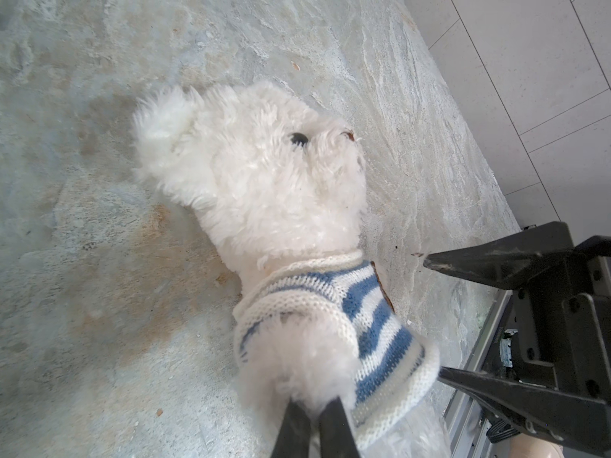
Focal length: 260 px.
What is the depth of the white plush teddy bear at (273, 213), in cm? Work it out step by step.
True span: about 18.1 cm
Edge pixels: (216, 86), (376, 438)
Span in pixels = sqrt((376 - 216)^2 + (438 - 86)^2) = 387 px
Distance = focal length * true span / span in pixels = 260 * 18.1 / 387 = 12.2 cm
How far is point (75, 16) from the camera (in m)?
0.188
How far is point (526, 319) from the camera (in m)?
0.183
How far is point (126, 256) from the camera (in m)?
0.172
